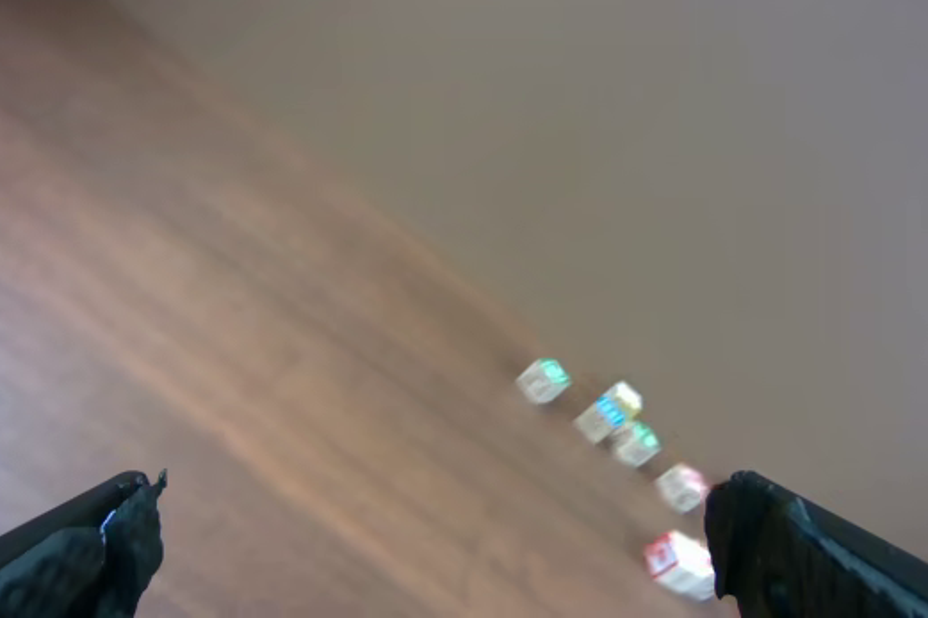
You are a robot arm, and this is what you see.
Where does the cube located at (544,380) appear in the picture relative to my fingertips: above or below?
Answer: above
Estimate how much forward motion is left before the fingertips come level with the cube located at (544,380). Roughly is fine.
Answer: approx. 0.37 m
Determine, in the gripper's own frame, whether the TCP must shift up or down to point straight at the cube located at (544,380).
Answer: down
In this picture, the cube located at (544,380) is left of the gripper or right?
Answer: right
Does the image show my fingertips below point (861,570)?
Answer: no
